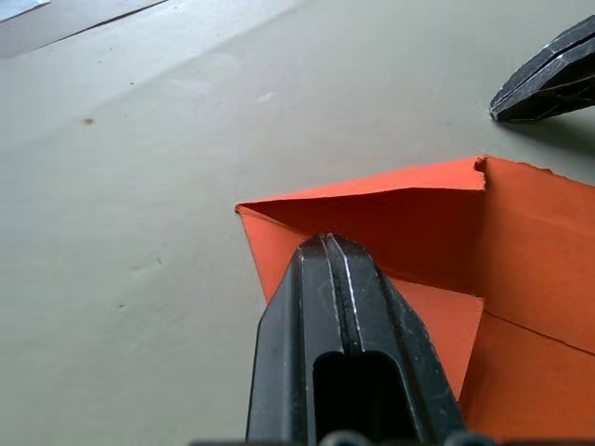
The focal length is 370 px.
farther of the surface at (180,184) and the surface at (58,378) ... the surface at (180,184)
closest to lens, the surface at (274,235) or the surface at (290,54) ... the surface at (274,235)
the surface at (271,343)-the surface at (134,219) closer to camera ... the surface at (271,343)
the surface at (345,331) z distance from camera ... 2.4 in
